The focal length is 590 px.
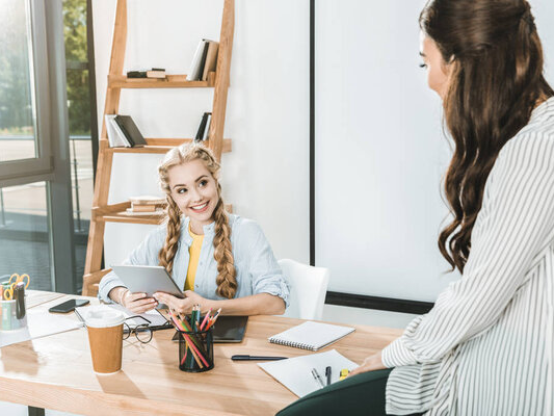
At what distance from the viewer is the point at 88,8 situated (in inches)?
138

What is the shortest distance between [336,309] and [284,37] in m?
1.42

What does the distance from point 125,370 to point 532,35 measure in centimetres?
111

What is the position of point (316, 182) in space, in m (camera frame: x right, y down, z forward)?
(0.20, -0.13, 2.98)

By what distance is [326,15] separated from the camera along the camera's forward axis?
9.41 feet

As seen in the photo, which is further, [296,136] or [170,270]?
[296,136]

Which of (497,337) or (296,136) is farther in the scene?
(296,136)

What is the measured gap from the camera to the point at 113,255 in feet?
12.0

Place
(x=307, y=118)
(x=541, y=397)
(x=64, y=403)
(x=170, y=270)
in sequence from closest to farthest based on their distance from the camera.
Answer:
(x=541, y=397), (x=64, y=403), (x=170, y=270), (x=307, y=118)

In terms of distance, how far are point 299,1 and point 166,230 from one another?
1.42 meters

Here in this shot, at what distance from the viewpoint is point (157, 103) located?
337 cm

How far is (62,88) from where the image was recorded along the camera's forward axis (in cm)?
345

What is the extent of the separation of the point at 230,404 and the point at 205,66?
217 centimetres

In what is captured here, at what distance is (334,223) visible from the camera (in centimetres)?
296

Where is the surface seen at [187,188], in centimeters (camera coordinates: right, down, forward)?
(-32, -7, 213)

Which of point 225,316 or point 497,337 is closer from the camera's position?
point 497,337

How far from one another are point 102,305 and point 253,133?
150 centimetres

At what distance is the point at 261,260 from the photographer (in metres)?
2.07

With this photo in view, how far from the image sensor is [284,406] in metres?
1.19

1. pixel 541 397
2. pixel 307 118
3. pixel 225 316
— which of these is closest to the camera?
pixel 541 397

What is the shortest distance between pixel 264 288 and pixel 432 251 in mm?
1122

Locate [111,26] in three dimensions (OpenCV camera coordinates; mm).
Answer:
(-980, -1075, 3483)

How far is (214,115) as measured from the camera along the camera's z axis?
298 cm
